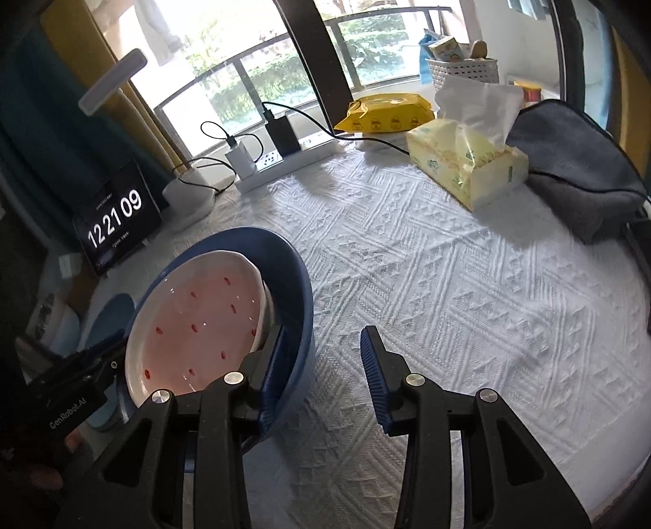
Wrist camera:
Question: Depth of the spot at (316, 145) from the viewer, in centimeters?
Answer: Close to 37.3 centimeters.

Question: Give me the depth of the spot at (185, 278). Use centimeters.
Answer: Depth: 16.6 centimeters.

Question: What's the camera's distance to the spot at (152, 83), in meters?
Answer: That's 1.202 meters.

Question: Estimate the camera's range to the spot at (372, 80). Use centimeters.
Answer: That's 153.7 centimeters.

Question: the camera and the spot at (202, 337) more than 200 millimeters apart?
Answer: No

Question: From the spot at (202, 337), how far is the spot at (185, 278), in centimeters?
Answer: About 4.5 centimeters apart.

